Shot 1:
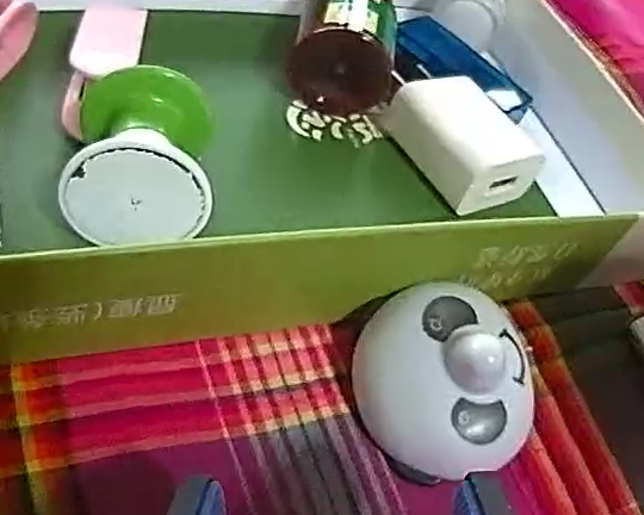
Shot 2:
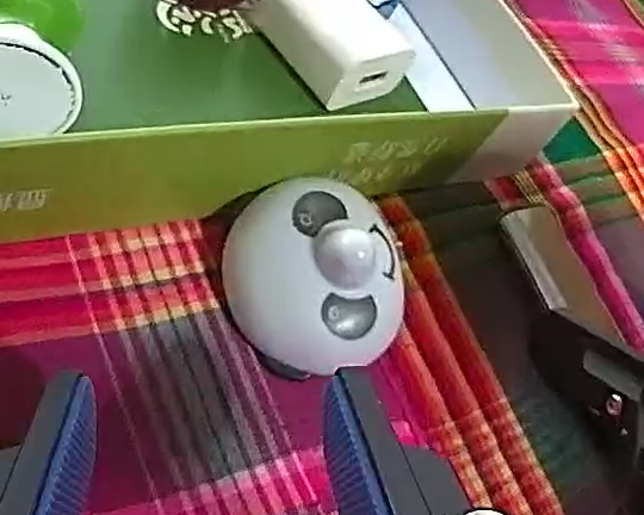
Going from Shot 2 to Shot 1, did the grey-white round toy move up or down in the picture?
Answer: down
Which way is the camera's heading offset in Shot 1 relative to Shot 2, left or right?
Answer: left
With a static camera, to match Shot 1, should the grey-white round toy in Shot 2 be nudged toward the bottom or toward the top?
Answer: toward the bottom
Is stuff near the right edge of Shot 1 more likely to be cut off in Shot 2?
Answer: no
